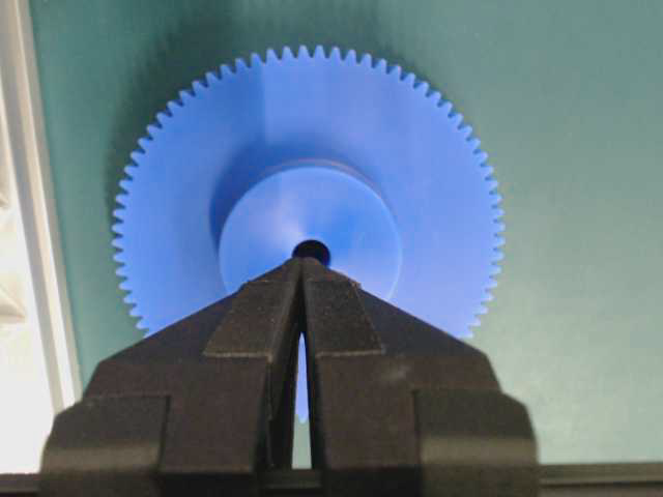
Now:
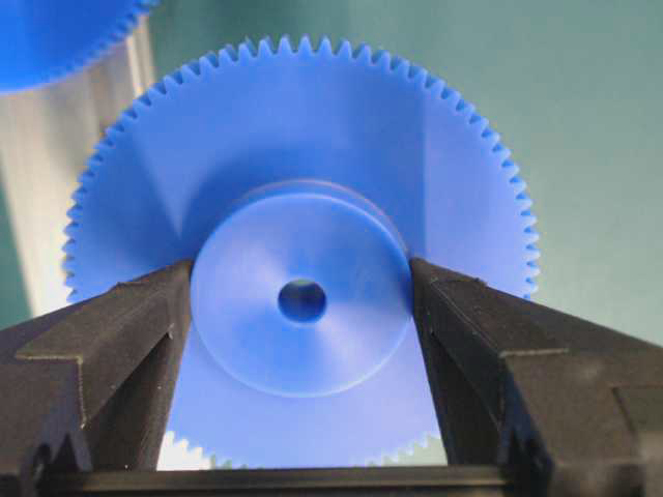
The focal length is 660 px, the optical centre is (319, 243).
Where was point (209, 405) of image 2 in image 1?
out of view
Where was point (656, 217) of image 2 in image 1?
out of view
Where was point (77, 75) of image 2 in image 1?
out of view
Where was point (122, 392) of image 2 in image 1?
on the gripper
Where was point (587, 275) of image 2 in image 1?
[600, 338]
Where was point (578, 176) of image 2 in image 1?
[593, 209]
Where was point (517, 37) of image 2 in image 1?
[519, 22]
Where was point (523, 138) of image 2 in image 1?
[523, 157]
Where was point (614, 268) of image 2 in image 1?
[635, 329]
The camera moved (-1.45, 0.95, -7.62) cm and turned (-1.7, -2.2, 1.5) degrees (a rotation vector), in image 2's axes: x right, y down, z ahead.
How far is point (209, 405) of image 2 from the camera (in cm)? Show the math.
In image 1: out of view, so can't triangulate
Estimated depth ≈ 18.3 cm
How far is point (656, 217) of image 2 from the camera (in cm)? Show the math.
In image 1: out of view, so can't triangulate
Estimated depth ≈ 30.9 cm
